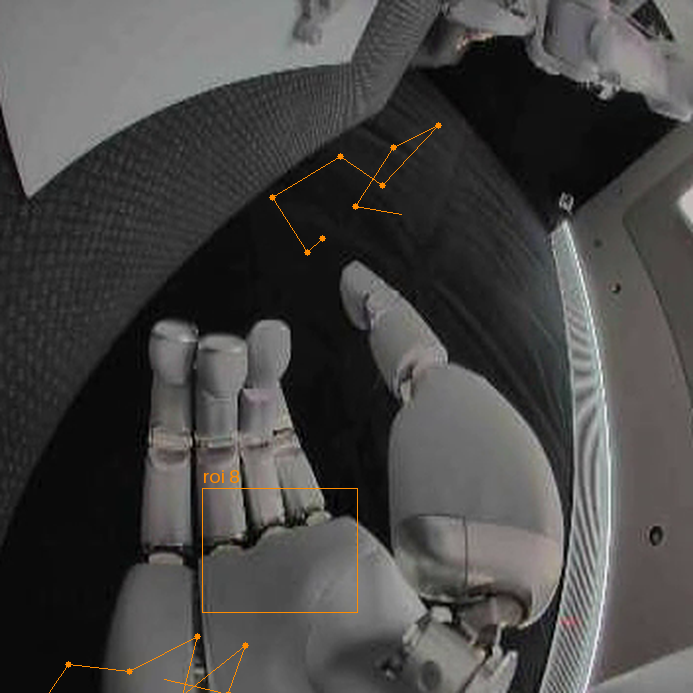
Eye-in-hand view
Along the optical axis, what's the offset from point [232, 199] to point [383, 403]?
by 38.5cm
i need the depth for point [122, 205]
The depth is 13.2cm.
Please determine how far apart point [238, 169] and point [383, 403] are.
Roughly 53.8cm in a straight line.
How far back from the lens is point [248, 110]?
Roughly 20.3cm.
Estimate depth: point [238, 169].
Close to 25.6cm.
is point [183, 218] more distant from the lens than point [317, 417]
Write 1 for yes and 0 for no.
0
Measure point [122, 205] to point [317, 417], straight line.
~50.3cm
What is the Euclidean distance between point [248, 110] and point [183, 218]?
Roughly 10.2cm.
